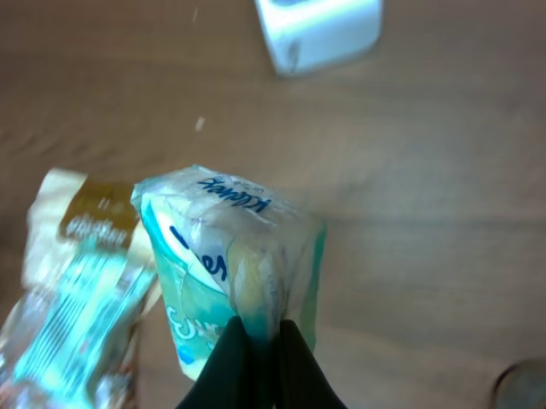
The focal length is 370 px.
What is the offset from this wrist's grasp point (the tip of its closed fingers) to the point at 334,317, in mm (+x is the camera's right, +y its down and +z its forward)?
(51, 59, 210)

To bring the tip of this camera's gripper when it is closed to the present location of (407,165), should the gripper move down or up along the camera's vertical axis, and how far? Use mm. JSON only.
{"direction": "up", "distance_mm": 67}

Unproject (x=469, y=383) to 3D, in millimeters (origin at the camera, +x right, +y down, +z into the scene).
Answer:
(151, 138, 282)

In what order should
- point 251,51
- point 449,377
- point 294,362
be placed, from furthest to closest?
point 251,51 → point 449,377 → point 294,362

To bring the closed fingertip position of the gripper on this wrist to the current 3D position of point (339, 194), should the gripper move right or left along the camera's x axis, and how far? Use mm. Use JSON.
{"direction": "right", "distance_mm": 57}

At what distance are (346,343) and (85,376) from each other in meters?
0.202

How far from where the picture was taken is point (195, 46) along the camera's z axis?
0.354 m

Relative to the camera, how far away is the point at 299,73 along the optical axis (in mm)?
330

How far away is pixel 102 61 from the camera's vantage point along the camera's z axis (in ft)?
1.219

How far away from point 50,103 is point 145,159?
126mm

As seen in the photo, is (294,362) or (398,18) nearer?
(294,362)

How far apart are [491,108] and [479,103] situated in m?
0.010

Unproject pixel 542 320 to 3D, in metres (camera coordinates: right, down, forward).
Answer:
(0.205, 0.089, 0.277)

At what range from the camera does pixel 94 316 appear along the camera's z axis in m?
0.294

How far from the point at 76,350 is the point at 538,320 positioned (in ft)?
1.159

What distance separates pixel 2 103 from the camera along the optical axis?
1.277 ft

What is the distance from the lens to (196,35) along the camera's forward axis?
0.355 meters

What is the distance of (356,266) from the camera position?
30.6 centimetres

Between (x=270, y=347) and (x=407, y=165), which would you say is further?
(x=407, y=165)

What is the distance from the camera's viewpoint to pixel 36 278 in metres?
0.325

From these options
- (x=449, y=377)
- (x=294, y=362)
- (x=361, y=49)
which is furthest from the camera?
(x=361, y=49)

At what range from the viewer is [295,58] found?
1.011 ft

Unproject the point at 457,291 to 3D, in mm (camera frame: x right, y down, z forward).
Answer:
(146, 69, 290)

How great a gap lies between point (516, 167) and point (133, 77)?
35.3cm

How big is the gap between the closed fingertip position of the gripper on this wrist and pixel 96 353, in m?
0.242

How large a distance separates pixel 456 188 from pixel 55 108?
1.282 ft
